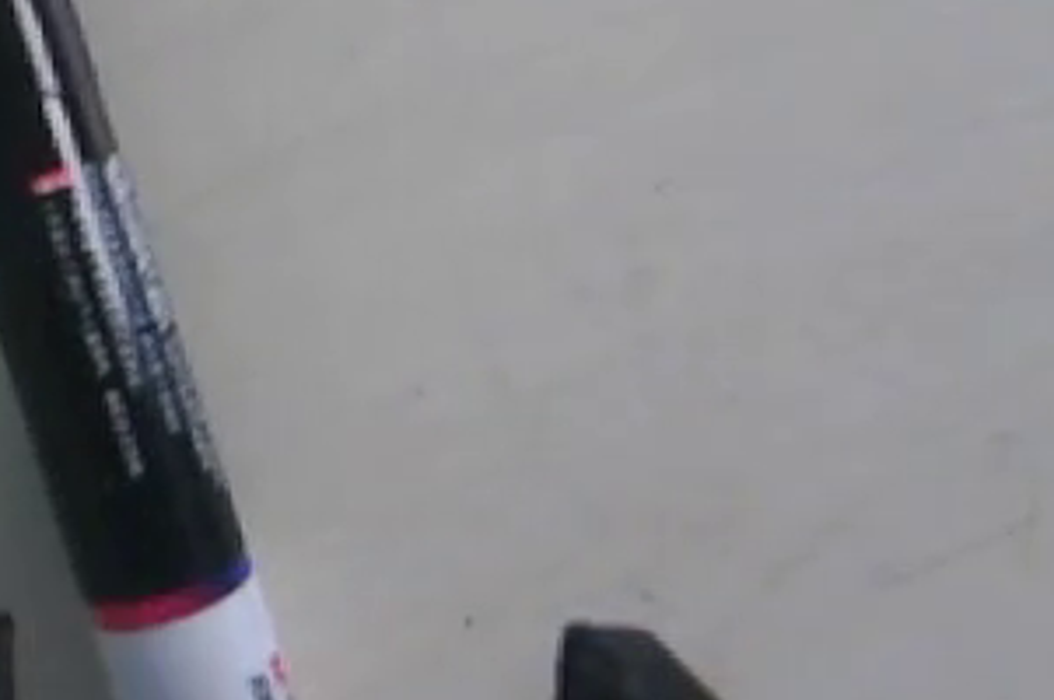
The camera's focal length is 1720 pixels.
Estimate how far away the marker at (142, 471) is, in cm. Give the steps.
True size ≈ 1.4 cm
Endpoints: (53, 501), (213, 448)
Size in pixels = √((213 − 53)² + (501 − 448)²) = 169 px
Depth = focal length × true size ÷ size in pixels = 1720 × 1.4 ÷ 169 = 14.2 cm
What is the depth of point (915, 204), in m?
0.154
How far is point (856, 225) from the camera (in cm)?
15.4
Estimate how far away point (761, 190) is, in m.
0.153
